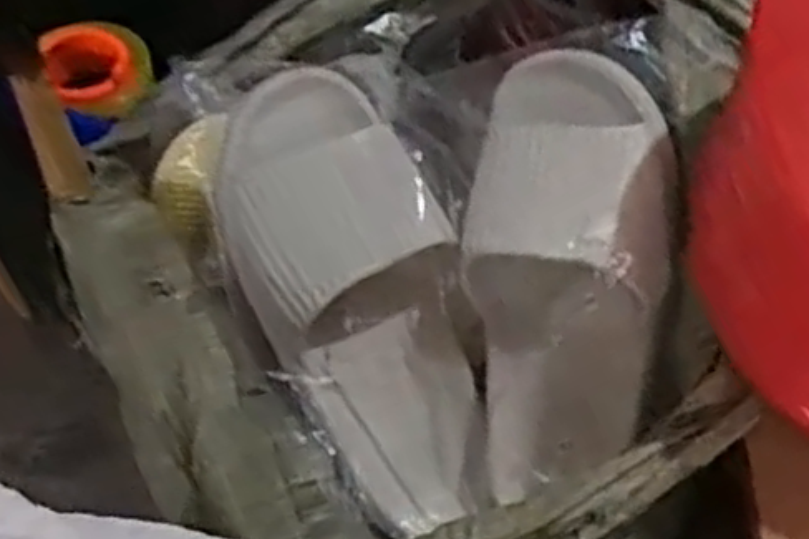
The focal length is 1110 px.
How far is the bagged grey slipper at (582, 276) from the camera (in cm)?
59.5
